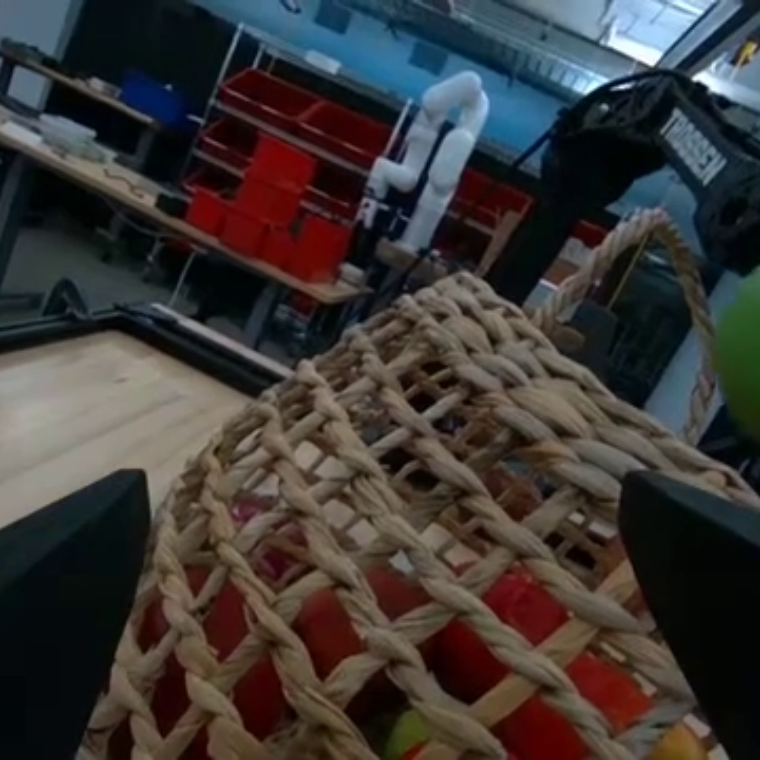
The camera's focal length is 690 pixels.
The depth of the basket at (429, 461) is 0.188 metres.
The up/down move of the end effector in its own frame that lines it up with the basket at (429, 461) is 0.028 metres down.
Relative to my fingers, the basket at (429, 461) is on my right.
